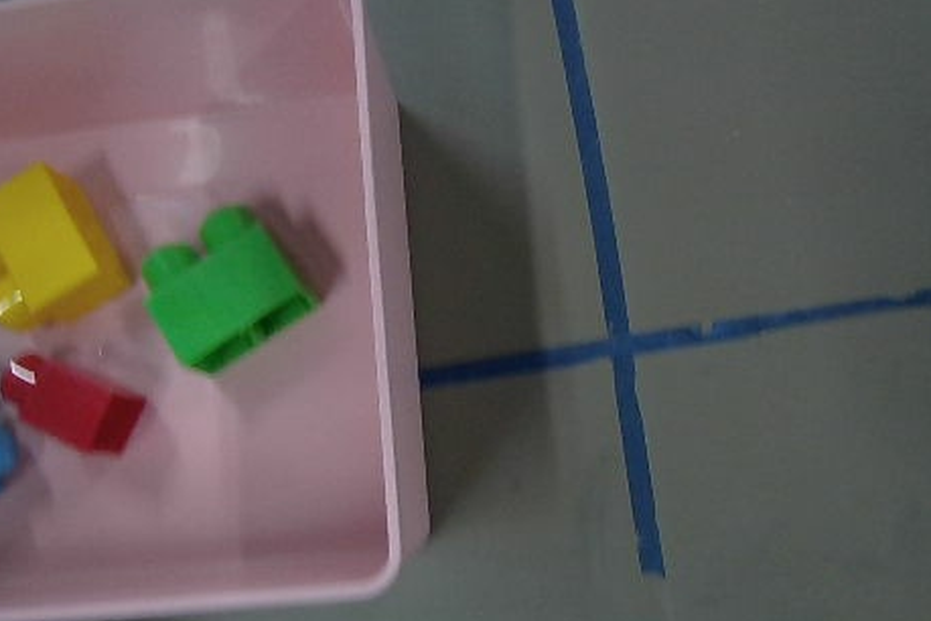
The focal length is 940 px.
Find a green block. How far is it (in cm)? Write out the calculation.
Pixel: (222, 303)
Opposite edges: (160, 328), (279, 250)
Size in pixels = sqrt((279 - 160)**2 + (328 - 250)**2) = 142 px
True size ~ 6.3 cm
Depth = focal length * true size / size in pixels = 940 * 6.3 / 142 = 41.7 cm
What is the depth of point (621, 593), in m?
0.417
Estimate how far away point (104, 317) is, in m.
0.454
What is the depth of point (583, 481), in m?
0.423
